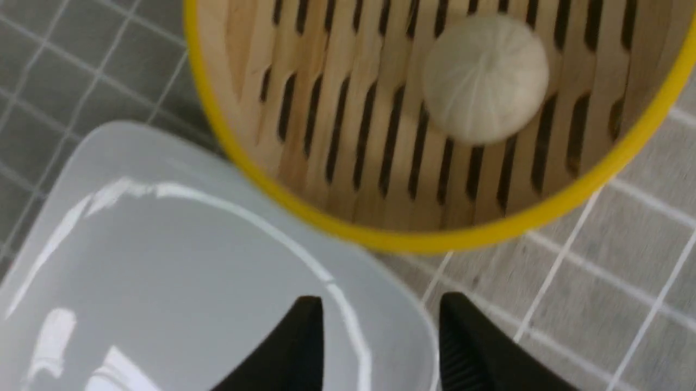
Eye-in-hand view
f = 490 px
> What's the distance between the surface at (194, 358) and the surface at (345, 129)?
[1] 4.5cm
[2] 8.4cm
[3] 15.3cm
[3]
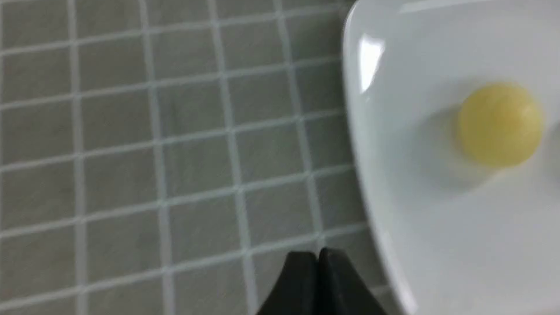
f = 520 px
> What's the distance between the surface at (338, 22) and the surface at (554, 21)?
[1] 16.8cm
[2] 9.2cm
[1]
